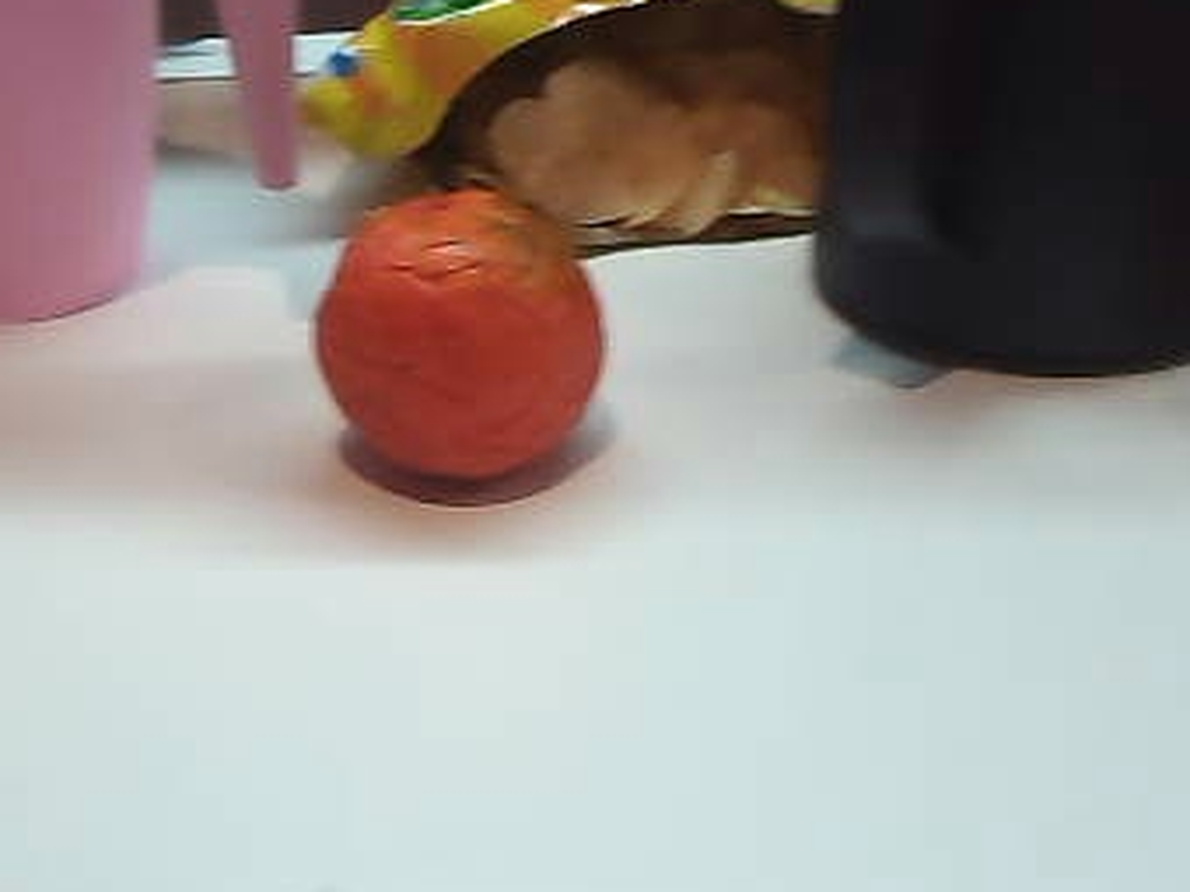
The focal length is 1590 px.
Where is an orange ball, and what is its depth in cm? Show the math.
Position in the image: (460, 334)
Endpoints: (453, 190), (463, 484)
Size in the image = √((463 - 453)² + (484 - 190)²) = 294 px
Real size ≈ 7.3 cm
Depth = focal length · real size / size in the image = 1590 · 7.3 / 294 = 39.5 cm
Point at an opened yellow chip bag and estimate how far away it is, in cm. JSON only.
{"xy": [593, 75], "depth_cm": 54.3}
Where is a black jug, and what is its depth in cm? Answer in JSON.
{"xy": [1062, 8], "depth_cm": 38.5}
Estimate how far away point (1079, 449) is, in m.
0.399
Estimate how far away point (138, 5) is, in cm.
48.5
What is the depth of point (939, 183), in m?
0.400
